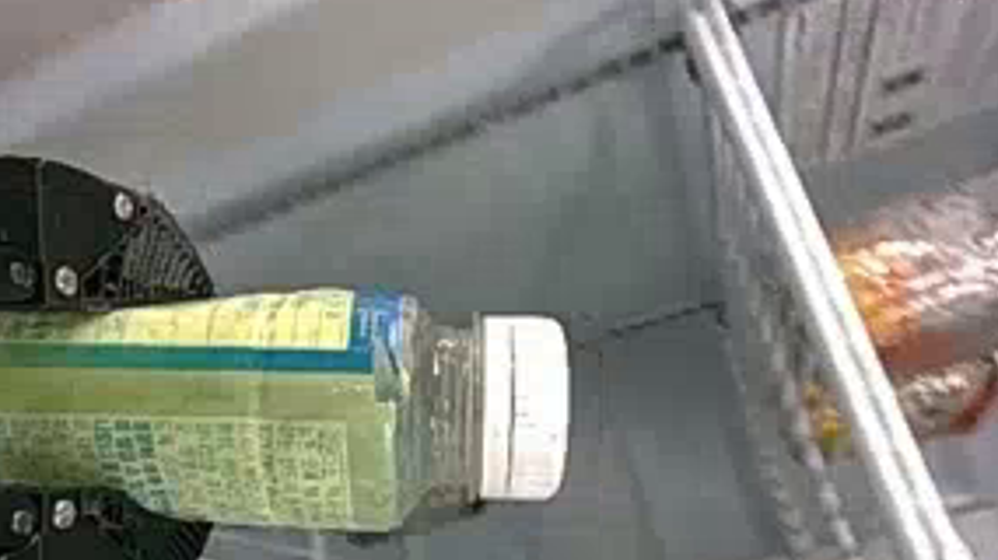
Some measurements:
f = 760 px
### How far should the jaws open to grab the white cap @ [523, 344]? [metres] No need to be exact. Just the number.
0.02

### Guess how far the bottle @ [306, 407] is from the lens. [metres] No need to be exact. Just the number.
0.15

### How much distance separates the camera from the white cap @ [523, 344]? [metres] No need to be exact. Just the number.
0.16

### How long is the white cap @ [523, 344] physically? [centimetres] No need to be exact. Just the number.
4

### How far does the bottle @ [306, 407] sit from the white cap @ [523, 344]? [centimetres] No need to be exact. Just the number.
5

